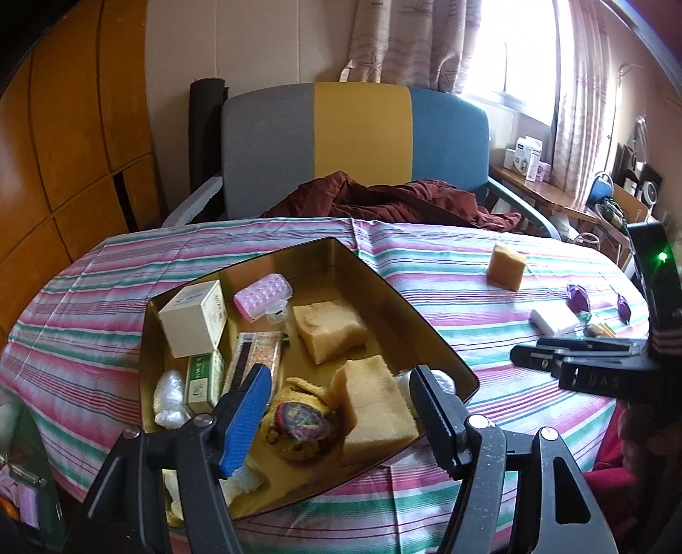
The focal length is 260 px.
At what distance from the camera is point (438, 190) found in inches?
24.62

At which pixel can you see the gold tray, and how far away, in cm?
[426,328], 24.2 cm

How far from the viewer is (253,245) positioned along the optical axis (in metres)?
0.453

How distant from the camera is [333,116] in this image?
812 mm

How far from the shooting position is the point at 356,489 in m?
0.173

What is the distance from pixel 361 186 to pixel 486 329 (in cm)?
48.6

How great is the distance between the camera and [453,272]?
0.399 m

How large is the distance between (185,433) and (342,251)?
307 millimetres

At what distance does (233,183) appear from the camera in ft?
3.020

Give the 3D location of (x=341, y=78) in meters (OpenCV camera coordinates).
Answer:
(0.009, -0.979, 0.862)

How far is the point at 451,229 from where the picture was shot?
52.2 cm

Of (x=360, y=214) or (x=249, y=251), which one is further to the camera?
(x=360, y=214)

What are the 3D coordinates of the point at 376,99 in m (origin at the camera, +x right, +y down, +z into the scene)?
(0.140, -0.762, 0.787)

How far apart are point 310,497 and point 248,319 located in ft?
0.725

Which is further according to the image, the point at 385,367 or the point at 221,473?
the point at 385,367

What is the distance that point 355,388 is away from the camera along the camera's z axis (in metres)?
0.184

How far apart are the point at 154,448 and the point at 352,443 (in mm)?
123

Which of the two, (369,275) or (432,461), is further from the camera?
(369,275)
